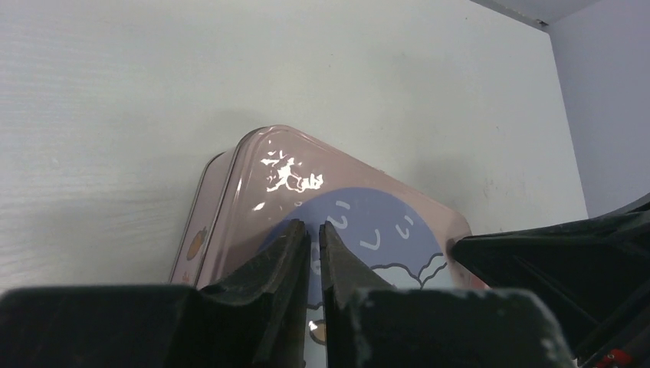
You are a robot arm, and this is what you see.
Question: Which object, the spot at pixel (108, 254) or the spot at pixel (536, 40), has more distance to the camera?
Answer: spot at pixel (536, 40)

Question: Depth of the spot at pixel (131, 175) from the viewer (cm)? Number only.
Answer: 16.7

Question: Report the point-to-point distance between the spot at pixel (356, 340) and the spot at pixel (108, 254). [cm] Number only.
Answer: 16.5

